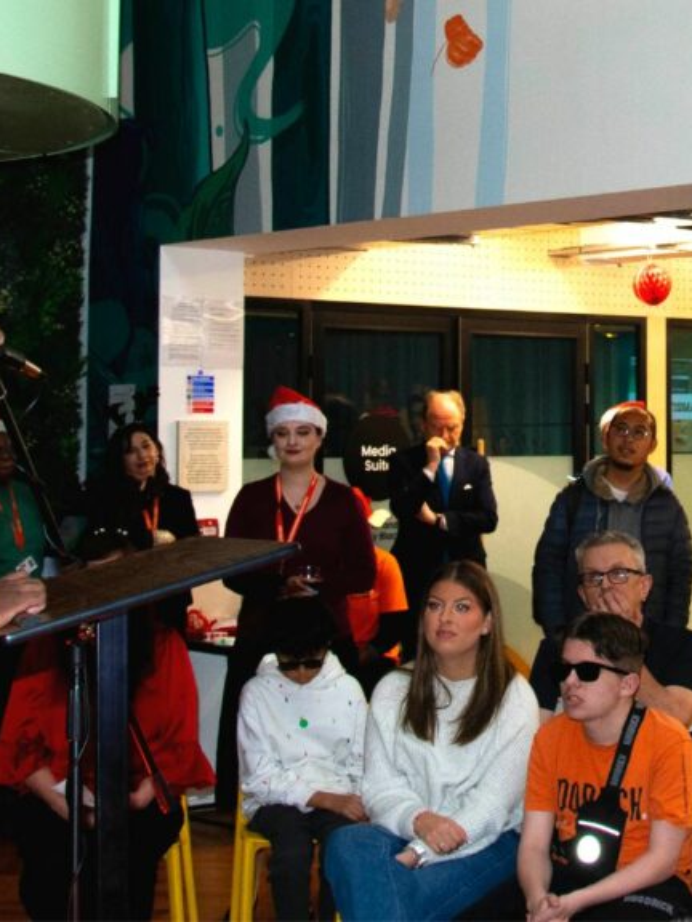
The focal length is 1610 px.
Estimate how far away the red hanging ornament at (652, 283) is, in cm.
838.3
